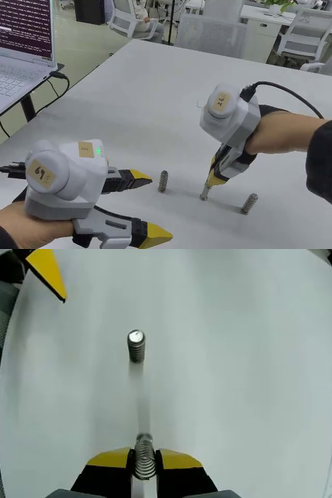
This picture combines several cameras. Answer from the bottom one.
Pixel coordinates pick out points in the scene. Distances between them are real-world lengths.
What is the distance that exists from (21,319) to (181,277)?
23.8 centimetres

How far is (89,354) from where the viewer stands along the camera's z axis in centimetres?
19.2

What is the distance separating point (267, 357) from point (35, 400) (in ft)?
1.00

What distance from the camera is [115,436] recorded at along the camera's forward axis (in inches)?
7.01

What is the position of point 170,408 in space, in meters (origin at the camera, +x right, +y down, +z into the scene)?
(0.005, 0.038, 0.193)

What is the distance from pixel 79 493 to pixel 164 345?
176 millimetres

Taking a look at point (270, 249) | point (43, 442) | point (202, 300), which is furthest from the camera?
point (270, 249)

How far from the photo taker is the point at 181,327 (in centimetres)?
21.6

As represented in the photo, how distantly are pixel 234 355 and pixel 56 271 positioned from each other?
0.684ft

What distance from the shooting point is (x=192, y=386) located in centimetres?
20.2

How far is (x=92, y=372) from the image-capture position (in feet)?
0.62

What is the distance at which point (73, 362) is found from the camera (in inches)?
7.38

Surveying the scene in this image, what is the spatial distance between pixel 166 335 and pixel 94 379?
97 millimetres

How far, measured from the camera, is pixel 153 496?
6.64 inches

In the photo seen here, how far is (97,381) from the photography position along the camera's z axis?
0.615 ft

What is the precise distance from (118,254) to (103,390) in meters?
0.21

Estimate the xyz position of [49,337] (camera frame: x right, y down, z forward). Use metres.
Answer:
(-0.144, -0.045, 0.189)

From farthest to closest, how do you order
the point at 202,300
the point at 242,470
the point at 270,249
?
the point at 270,249 → the point at 202,300 → the point at 242,470

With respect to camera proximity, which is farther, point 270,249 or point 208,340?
point 270,249

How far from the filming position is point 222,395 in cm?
20.5

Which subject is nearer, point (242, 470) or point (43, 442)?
point (43, 442)

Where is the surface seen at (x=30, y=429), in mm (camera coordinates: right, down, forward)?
(-157, 68, 162)

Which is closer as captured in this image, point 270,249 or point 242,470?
point 242,470
